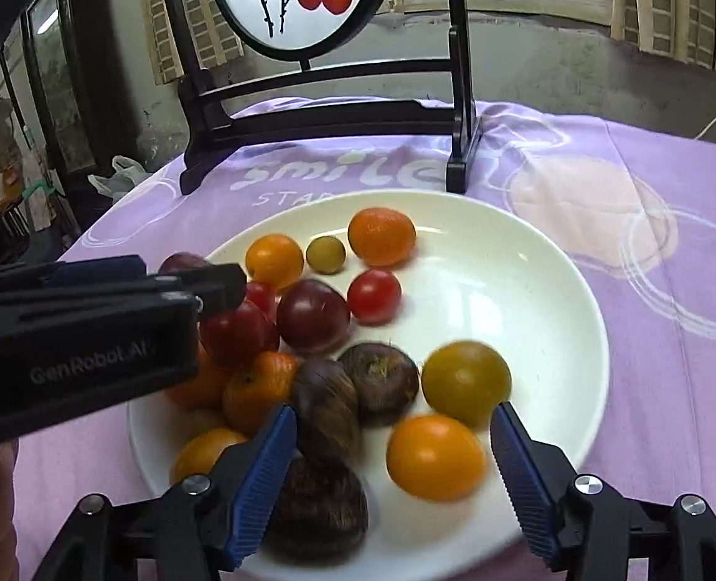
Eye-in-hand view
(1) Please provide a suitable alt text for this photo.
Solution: A black gripper with blue-ridged fingertips reaches over a white plate of assorted small fruits and chestnut-like items on a purple tablecloth.
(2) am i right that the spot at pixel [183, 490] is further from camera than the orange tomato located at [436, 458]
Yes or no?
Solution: no
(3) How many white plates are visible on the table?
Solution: One.
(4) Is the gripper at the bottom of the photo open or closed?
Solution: It is open.
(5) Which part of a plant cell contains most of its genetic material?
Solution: The nucleus.
